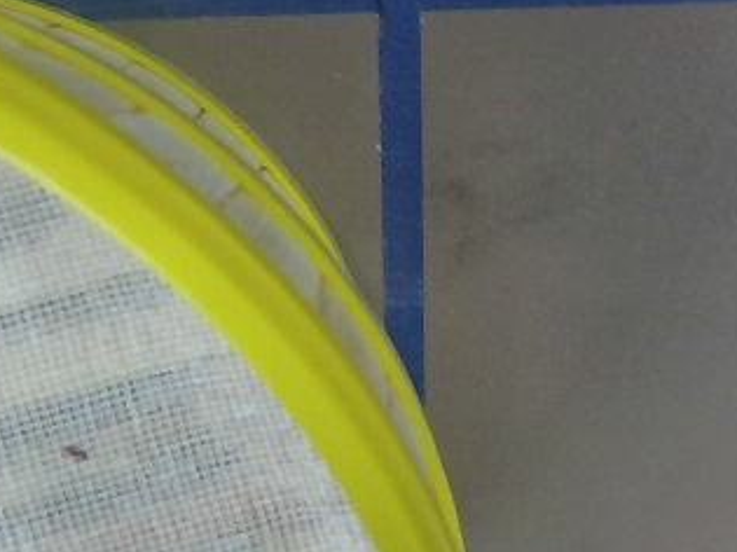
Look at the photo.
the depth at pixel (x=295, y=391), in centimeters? 10.3 centimeters
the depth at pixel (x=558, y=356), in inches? 10.9 inches
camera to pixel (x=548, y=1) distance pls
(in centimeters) 25.3 centimeters
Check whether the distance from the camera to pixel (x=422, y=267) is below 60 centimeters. yes
